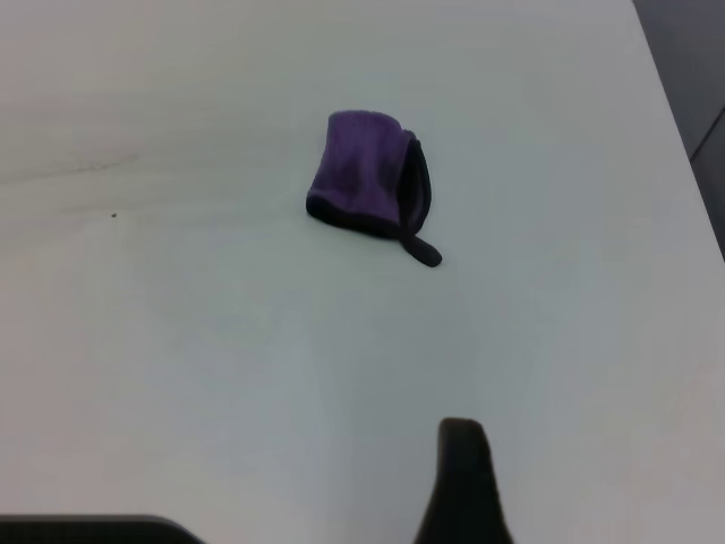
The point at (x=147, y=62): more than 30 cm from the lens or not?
Yes

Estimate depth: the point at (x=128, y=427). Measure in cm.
48.4 cm

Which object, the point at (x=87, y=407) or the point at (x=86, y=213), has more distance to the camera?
The point at (x=86, y=213)

